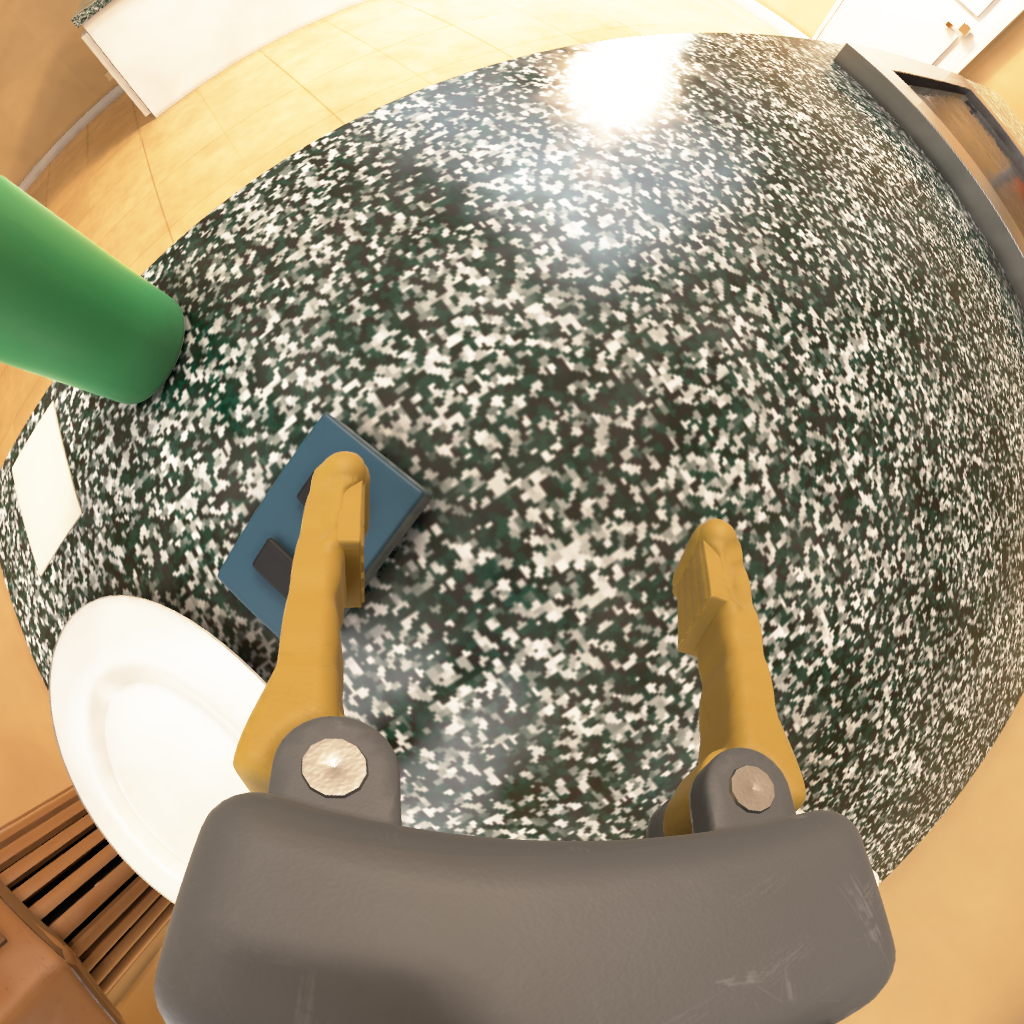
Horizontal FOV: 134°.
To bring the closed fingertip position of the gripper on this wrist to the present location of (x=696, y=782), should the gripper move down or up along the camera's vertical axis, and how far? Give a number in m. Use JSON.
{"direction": "down", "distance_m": 0.041}

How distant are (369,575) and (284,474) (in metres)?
0.056

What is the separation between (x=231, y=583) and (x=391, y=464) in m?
0.090

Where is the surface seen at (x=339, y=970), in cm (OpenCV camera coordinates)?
(-1.5, 3.9, 2.0)

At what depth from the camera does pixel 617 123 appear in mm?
203

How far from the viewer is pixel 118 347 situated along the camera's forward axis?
14.1cm

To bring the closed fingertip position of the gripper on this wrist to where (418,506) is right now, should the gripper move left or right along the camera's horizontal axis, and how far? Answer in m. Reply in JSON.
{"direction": "left", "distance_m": 0.045}

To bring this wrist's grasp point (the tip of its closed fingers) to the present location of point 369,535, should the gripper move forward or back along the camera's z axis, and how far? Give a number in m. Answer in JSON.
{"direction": "forward", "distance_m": 0.031}

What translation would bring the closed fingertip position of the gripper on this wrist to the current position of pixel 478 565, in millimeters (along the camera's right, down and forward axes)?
(-21, 20, 58)

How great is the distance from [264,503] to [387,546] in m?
0.057

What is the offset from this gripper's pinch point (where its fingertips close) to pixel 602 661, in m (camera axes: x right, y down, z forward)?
(0.036, 0.066, 0.059)

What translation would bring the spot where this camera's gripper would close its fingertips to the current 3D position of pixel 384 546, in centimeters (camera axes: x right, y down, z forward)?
(-5.7, 1.0, 3.2)

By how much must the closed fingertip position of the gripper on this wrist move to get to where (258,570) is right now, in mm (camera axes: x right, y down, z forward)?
(-112, 21, 25)

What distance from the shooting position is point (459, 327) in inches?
7.72

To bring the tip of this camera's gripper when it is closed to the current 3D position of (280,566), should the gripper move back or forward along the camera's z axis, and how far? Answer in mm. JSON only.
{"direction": "forward", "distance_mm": 25}

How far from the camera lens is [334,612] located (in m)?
0.078

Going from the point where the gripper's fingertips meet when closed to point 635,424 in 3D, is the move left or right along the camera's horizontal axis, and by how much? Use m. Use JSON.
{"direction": "right", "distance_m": 0.051}

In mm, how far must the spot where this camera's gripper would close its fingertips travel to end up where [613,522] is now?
72

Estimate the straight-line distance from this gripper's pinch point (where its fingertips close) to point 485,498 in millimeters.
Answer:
62

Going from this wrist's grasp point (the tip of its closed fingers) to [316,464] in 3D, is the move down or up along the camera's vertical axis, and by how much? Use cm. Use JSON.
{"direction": "up", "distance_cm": 2.3}
